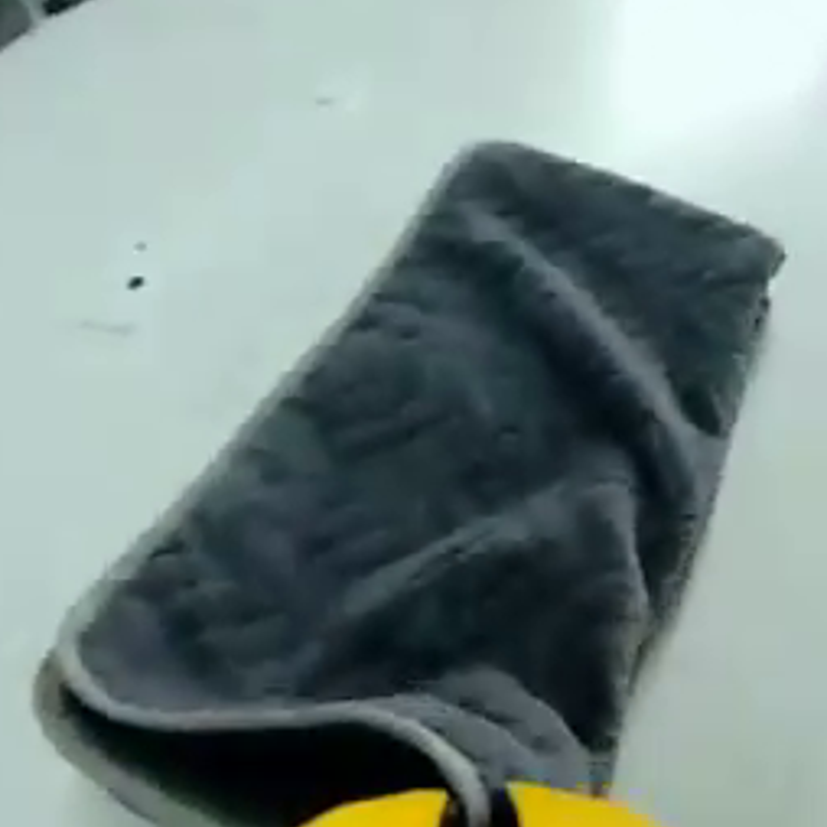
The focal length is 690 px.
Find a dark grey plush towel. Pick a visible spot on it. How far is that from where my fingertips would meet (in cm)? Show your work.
Where the fingertips would meet: pixel (501, 746), depth ≈ 12.4 cm
Dark grey plush towel: pixel (428, 564), depth ≈ 21.2 cm
Forward = object depth − fingertip depth = 21.2 − 12.4 = 8.8 cm
Right of the fingertips ≈ -2.4 cm
Down from the fingertips ≈ -2.4 cm
Total distance = √(forward² + right² + down²) = √(8.8² + (-2.4)² + (-2.4)²) = 9.4 cm
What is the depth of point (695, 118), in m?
0.498
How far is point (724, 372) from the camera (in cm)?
27.0
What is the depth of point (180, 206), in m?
0.369
